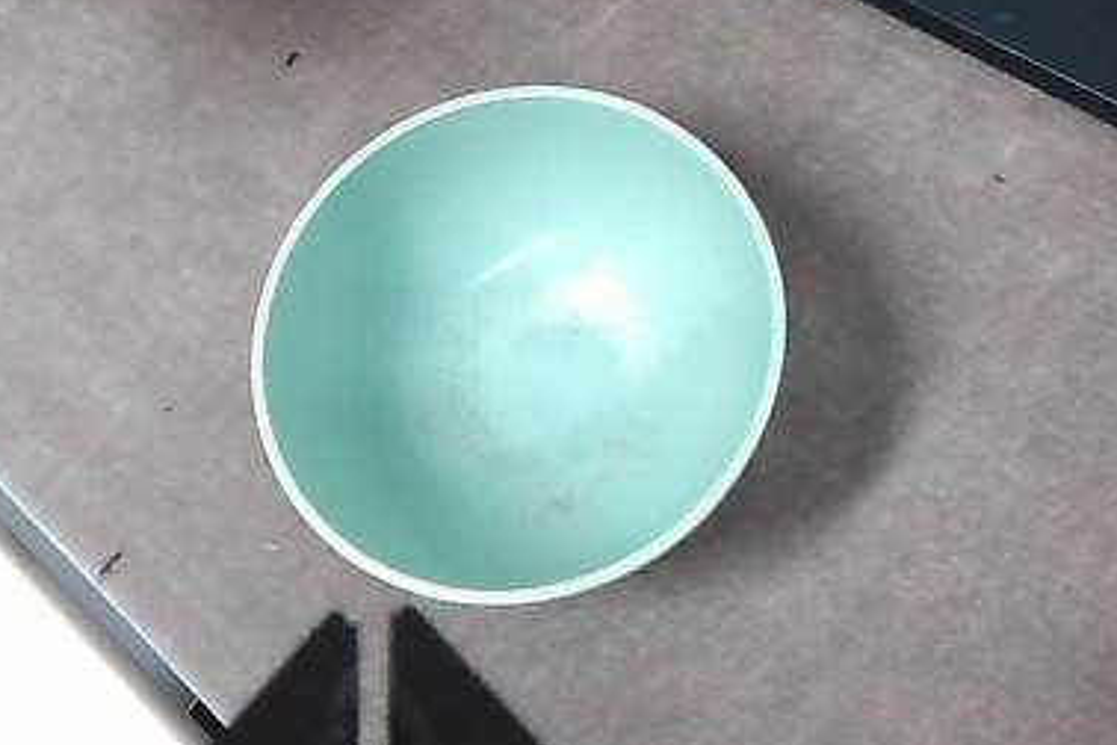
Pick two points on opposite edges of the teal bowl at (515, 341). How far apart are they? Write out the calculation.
Real size ~ 11.8 cm
Edges: (252, 344), (784, 344)
Size in the image = 784 - 252 = 532 px
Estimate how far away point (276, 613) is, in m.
0.350
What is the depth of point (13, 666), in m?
0.370
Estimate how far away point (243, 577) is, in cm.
35.6
